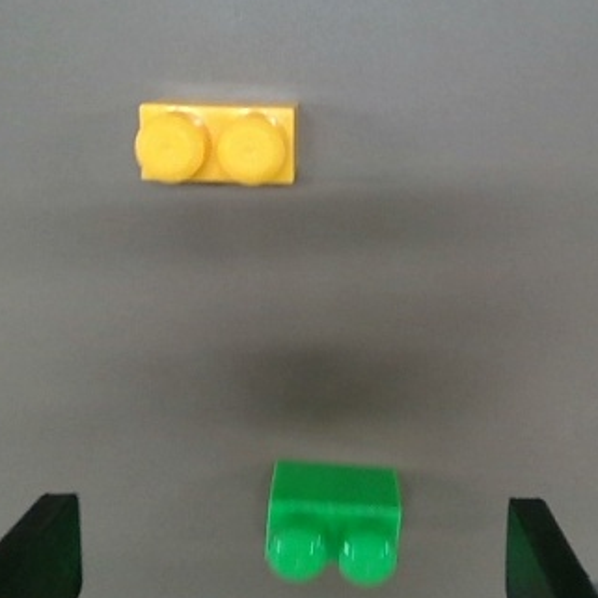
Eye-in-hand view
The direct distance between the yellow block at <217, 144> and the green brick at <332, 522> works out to 18.1 centimeters.
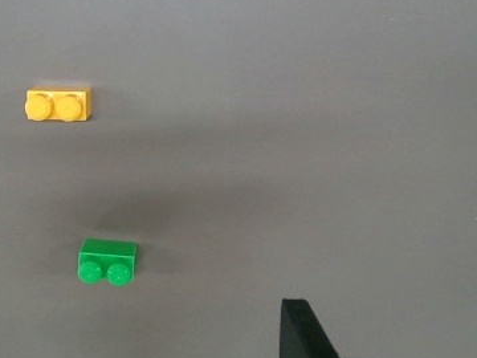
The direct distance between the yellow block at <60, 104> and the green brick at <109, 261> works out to 18.5 centimeters.
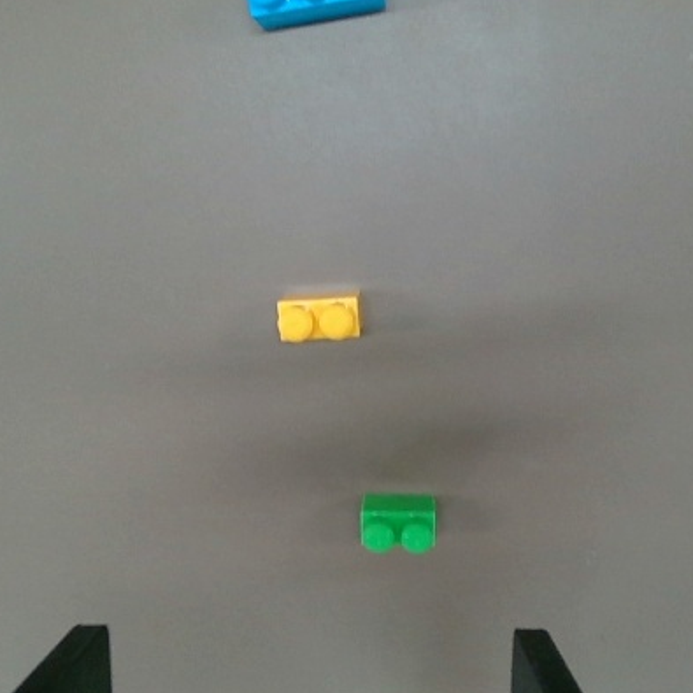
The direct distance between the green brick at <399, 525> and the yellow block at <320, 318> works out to 18.6 centimeters.
